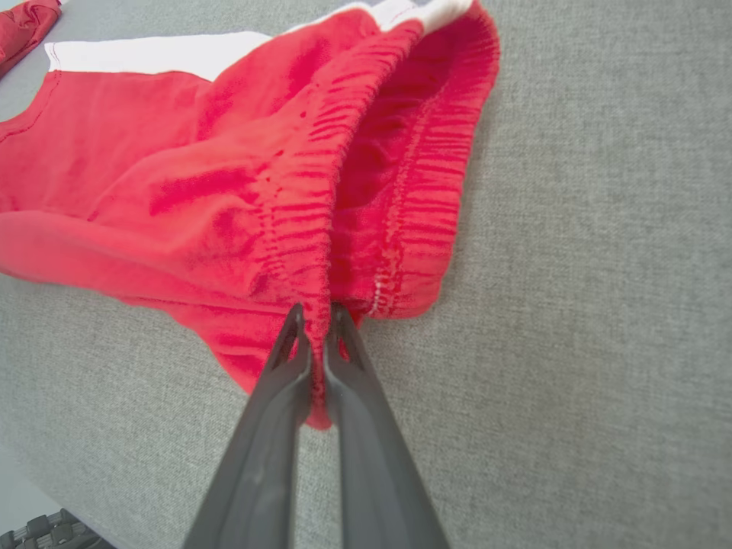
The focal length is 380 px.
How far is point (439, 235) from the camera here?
0.113 meters

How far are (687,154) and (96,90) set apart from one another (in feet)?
0.962

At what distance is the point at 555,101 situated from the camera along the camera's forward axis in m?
0.128

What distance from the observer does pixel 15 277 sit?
0.188 meters

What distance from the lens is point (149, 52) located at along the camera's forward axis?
0.706ft

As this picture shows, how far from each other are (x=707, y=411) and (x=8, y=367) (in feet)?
0.973

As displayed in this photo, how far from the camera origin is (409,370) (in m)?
0.117

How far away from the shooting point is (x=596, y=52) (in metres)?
0.130

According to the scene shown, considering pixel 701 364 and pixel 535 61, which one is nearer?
pixel 701 364

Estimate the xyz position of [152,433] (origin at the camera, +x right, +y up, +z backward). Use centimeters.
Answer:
(-8.7, -6.5, -14.3)

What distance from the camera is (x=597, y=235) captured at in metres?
0.112

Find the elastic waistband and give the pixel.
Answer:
(316, 305)

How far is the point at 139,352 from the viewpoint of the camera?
15.3 cm

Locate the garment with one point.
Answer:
[162, 176]

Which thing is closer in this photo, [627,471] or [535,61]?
[627,471]

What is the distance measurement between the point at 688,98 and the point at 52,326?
278 millimetres

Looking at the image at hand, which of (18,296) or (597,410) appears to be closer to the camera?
(597,410)

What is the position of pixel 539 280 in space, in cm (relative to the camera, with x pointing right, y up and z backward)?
(5.0, -0.2, -11.3)

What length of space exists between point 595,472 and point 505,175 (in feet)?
0.284
